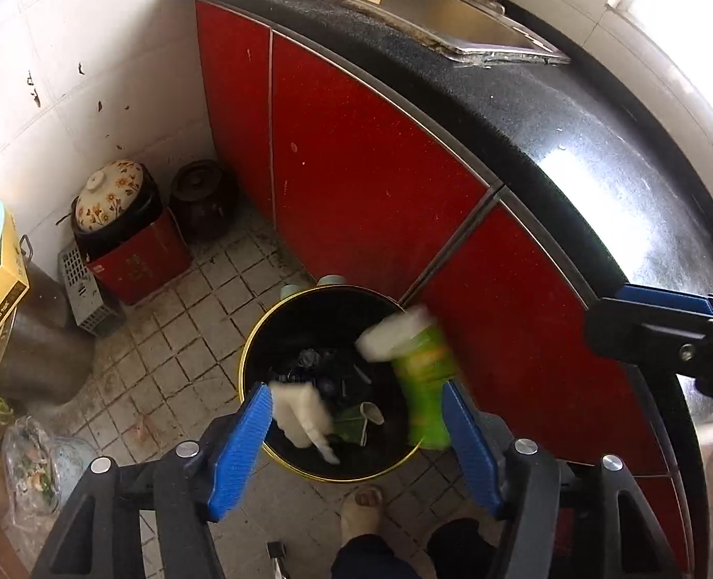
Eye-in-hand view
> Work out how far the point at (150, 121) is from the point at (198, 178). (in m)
My estimate is 0.232 m.
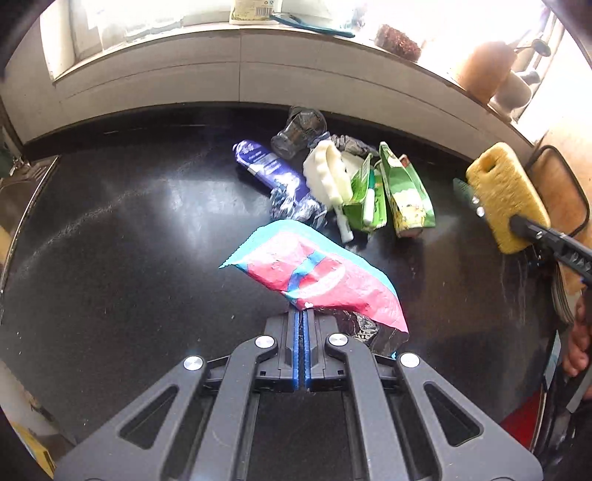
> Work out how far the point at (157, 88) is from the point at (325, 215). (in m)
My estimate is 0.348 m.
